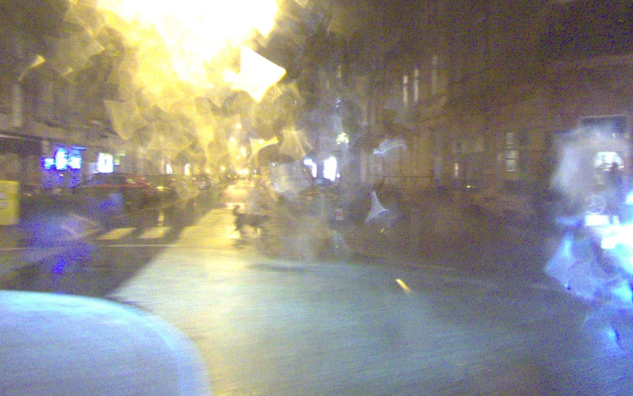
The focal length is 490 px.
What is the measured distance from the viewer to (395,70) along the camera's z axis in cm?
2872

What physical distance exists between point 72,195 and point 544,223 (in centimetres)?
1404

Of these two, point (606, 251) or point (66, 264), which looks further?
point (66, 264)

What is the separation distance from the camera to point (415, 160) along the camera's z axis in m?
26.0

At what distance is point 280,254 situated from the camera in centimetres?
927

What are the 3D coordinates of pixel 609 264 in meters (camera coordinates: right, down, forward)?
(4.11, 0.89, 6.69)

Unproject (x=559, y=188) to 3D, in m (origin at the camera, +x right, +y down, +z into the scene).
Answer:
(6.14, -0.22, 12.01)

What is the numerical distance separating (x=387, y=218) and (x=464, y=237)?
214 inches

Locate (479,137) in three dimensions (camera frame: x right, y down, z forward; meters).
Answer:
(7.51, -2.67, 21.92)

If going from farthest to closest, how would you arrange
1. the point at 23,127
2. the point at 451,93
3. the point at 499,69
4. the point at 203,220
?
the point at 23,127
the point at 451,93
the point at 499,69
the point at 203,220

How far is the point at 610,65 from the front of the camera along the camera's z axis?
13.1m

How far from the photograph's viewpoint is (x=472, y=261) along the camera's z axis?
8.83 metres

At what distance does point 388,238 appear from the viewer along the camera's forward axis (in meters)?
11.5

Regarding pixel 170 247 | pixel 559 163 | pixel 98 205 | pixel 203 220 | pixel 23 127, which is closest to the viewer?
pixel 170 247

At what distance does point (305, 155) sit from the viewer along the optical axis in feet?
228

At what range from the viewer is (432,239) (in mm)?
11113

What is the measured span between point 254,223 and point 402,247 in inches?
178

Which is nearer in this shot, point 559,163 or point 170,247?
point 170,247

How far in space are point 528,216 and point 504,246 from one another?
18.5 feet

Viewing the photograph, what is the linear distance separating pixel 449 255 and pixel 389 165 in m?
22.5

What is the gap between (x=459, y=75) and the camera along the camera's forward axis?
20.1m

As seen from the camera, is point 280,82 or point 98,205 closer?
point 98,205

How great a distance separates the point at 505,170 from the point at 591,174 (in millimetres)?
2913
